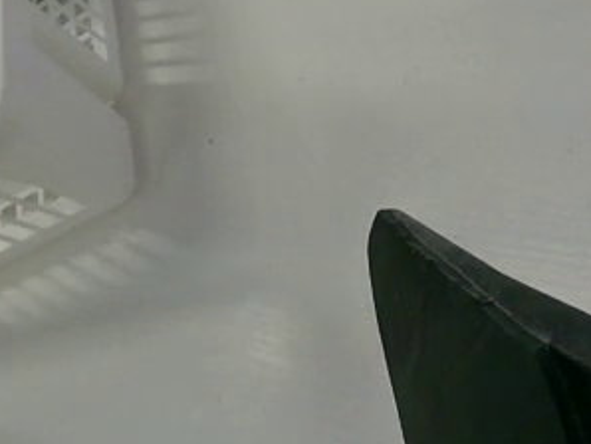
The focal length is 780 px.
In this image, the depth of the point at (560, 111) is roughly 36 centimetres.
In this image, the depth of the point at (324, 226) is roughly 40 centimetres.
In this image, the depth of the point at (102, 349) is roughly 45 centimetres.
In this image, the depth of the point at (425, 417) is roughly 12 centimetres.
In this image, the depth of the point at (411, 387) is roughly 13 centimetres.
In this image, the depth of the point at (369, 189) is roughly 39 centimetres.
